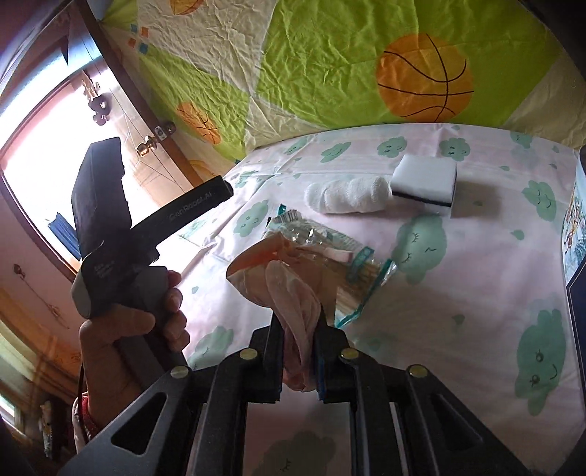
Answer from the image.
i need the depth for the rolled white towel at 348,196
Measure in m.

0.191 metres

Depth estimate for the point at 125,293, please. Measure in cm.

10.7 centimetres

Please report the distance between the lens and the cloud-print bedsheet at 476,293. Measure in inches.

4.3 inches

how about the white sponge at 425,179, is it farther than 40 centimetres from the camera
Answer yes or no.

No

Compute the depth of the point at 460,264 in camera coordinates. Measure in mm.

127 millimetres

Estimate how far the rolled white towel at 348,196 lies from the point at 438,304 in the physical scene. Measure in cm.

11.8 centimetres

